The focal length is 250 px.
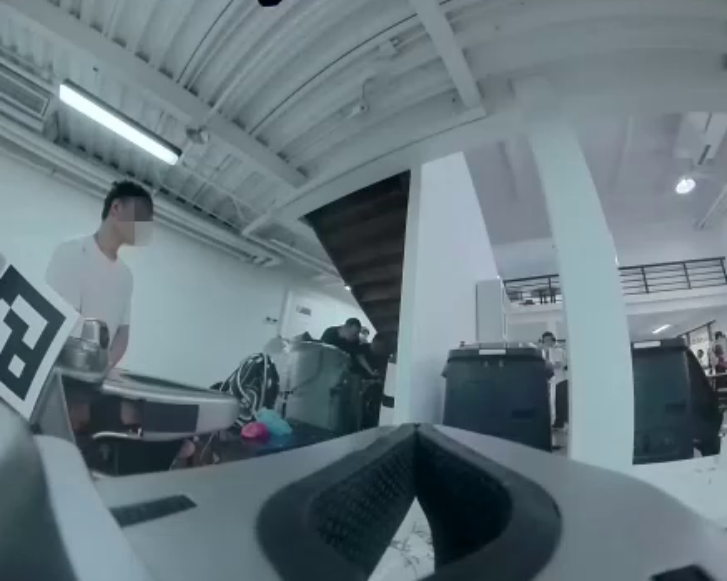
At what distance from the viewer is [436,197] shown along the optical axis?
1.859 m

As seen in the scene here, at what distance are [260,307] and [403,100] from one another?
3.112 meters

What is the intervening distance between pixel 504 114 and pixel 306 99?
1337 millimetres

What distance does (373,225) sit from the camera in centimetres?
252.8

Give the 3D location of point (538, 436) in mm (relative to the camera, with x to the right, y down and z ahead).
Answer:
(771, 678, 854)

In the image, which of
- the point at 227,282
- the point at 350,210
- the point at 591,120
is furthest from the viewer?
the point at 227,282

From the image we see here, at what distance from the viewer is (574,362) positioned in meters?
0.614

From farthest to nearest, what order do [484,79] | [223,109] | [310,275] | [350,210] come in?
1. [310,275]
2. [350,210]
3. [223,109]
4. [484,79]

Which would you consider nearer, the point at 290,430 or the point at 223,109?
the point at 290,430

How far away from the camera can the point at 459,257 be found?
2125 millimetres

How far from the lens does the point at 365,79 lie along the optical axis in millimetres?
1395

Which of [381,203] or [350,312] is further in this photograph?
[350,312]

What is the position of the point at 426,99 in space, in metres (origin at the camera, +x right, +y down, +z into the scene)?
(0.368, -1.310, 1.447)

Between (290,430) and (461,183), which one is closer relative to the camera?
(290,430)

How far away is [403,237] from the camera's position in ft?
8.187

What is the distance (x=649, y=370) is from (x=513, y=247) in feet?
18.177

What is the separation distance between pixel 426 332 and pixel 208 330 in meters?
2.830

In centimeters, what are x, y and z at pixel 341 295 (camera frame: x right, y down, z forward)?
(-40.6, 9.2, 472.8)

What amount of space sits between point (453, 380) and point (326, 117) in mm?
1992

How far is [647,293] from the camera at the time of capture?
3295mm

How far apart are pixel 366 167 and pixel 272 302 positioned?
258.7cm

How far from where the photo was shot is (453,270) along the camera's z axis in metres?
1.946

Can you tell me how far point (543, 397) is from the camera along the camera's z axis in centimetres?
91.9
